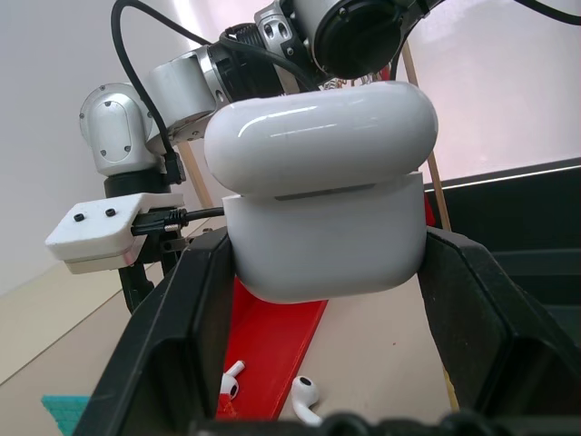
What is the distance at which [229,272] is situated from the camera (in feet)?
0.292

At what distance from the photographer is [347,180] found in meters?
0.076

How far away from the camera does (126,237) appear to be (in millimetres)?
194

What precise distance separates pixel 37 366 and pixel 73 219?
0.771ft

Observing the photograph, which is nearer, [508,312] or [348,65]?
[508,312]

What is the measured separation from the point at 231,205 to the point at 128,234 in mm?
135

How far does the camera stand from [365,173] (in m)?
0.075

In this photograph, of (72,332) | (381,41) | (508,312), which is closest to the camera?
(508,312)

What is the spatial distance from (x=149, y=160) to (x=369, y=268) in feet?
0.717

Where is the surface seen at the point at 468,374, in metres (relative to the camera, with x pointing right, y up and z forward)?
(0.035, -0.030, 0.069)

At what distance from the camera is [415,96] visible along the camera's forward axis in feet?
0.239

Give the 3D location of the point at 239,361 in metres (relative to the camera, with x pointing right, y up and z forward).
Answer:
(-0.033, -0.090, 0.228)

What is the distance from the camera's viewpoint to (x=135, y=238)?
0.671 ft

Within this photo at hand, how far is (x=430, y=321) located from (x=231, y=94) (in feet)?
0.722

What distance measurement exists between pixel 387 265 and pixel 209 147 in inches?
1.94

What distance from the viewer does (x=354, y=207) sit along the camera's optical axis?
0.082 m

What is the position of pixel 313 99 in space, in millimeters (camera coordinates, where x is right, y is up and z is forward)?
(5, 25, 72)

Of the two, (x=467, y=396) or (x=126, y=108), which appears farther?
(x=126, y=108)

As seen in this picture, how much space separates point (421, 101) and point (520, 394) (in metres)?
0.058

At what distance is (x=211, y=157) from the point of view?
2.96 inches

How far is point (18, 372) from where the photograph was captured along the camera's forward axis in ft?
1.131

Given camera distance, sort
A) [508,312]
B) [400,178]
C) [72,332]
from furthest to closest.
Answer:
[72,332]
[400,178]
[508,312]

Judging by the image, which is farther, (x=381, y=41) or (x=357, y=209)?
(x=381, y=41)
